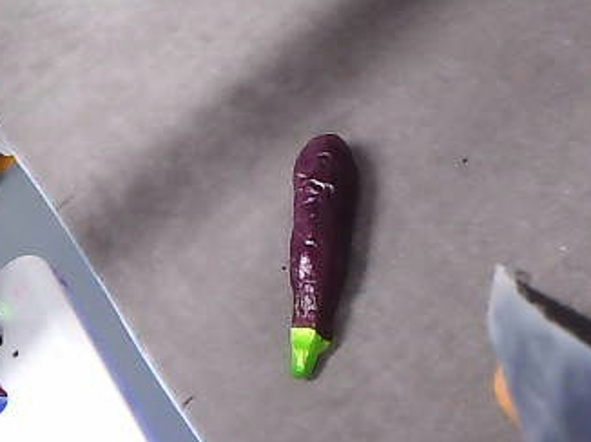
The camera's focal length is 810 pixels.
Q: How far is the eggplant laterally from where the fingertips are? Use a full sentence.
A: With respect to the gripper tips, the lateral displacement of the eggplant is 6.4 cm right.
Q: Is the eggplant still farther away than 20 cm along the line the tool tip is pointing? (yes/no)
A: yes
